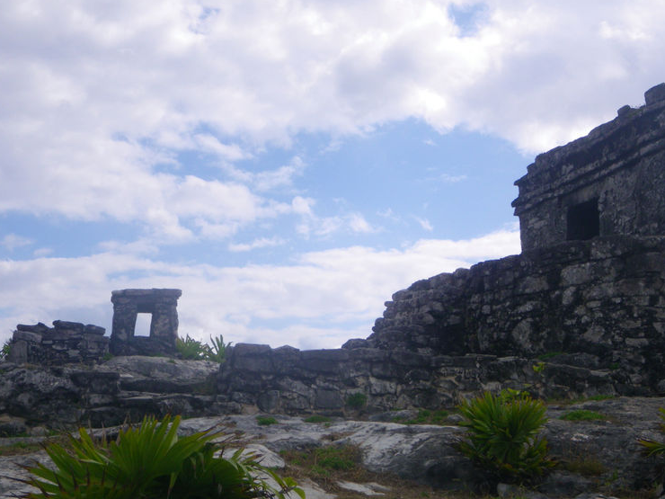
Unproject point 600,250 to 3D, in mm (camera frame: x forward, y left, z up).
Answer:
(10509, -4254, -16)

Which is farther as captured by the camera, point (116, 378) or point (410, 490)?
point (116, 378)

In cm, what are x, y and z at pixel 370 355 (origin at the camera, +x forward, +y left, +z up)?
(1008, -58, -160)

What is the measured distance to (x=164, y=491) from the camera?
365 cm

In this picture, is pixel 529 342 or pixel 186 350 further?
pixel 186 350

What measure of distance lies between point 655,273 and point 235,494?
8.32 metres

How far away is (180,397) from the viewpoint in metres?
9.50

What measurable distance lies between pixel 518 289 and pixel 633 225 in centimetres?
265

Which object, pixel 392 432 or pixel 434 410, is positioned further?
pixel 434 410

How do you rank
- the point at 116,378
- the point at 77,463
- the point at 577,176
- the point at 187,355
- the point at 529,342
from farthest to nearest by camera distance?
the point at 187,355 > the point at 577,176 > the point at 529,342 > the point at 116,378 > the point at 77,463

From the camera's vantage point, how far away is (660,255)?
395 inches

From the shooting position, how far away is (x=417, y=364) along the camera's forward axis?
10.3 meters

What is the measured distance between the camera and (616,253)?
10363 mm

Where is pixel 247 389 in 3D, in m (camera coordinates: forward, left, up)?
(9.71, 1.23, -2.03)

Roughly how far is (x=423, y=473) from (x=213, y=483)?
3389 mm

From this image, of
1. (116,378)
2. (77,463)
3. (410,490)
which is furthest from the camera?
(116,378)

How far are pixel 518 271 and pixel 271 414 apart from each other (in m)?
5.21

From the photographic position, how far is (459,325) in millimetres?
13163

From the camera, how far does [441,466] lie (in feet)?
21.7

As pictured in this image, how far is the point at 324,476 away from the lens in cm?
642

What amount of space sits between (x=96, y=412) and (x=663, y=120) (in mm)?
10714

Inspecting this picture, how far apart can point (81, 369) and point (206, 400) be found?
7.35 ft

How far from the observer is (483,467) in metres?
6.50
